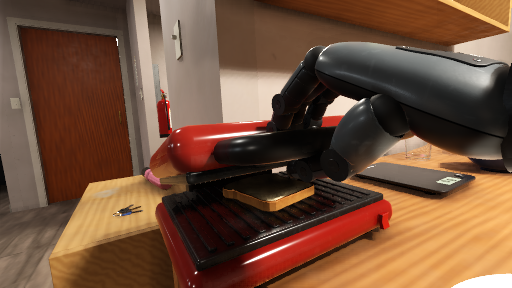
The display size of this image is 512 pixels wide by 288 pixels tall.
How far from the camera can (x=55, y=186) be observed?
2.758m

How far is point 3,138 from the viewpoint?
8.066 feet

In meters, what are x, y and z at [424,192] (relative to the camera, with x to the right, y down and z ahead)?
(0.341, 0.098, 0.460)

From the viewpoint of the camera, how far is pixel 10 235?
1.994 meters

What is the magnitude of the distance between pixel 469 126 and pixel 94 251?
0.581 meters

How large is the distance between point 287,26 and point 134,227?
622 millimetres

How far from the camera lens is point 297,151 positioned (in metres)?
0.158

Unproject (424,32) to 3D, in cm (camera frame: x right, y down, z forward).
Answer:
(62.6, -41.4, 84.5)

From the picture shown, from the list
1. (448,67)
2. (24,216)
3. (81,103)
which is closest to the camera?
(448,67)

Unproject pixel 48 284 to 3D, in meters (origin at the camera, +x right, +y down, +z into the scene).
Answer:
(-1.231, 0.834, 1.349)

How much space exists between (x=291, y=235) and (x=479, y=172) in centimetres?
64.2

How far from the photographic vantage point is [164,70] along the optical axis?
126.58 inches

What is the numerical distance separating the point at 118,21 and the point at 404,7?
131.97 inches

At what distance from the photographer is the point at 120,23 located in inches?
114.54

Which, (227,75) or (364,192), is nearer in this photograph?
(364,192)

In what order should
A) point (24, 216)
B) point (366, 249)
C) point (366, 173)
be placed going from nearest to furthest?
point (366, 249) < point (366, 173) < point (24, 216)

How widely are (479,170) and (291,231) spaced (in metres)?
0.666

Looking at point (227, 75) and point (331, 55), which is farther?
point (227, 75)

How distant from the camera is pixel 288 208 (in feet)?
0.943

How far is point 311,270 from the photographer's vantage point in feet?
0.843

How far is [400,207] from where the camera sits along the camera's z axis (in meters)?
0.407

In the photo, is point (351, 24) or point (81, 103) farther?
point (81, 103)

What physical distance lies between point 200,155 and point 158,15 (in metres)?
3.664
